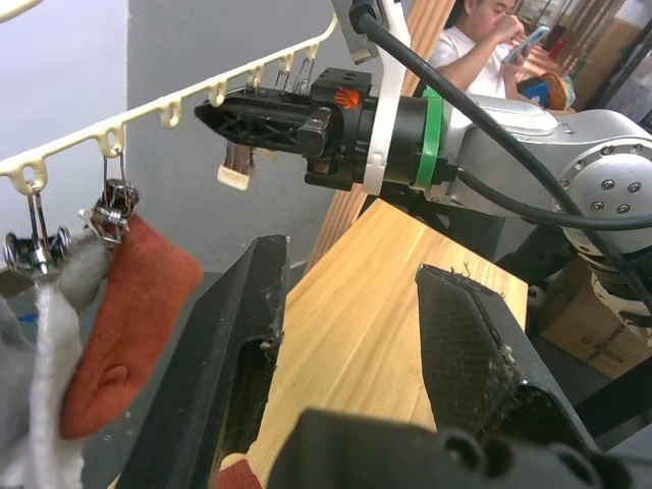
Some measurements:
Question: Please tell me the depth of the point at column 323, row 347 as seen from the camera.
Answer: It's 0.464 m away.

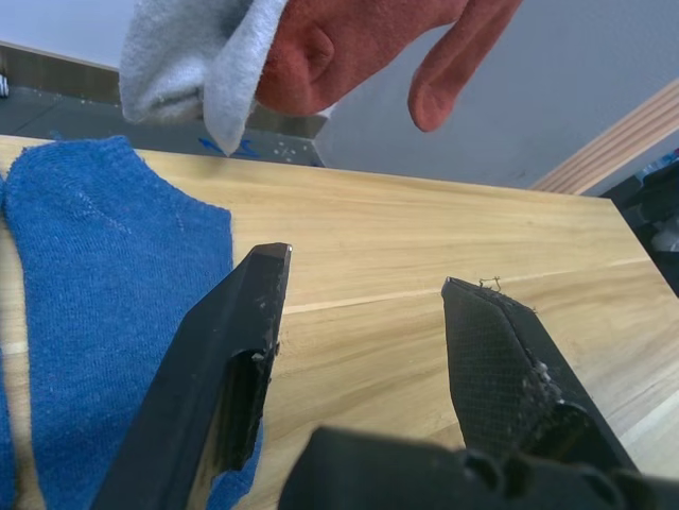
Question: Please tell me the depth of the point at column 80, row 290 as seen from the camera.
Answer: It's 0.160 m away.

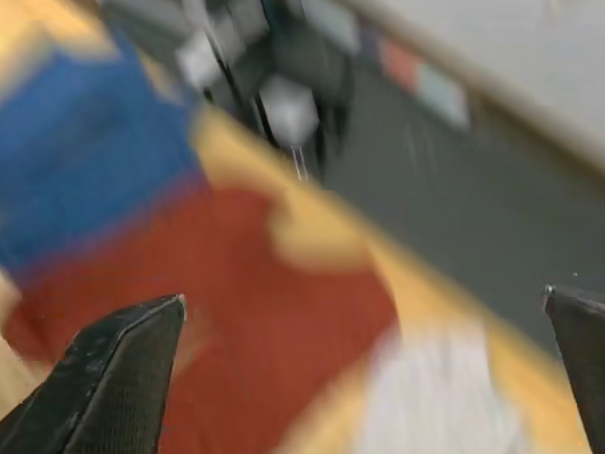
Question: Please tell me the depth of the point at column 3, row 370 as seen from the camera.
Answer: It's 0.329 m away.

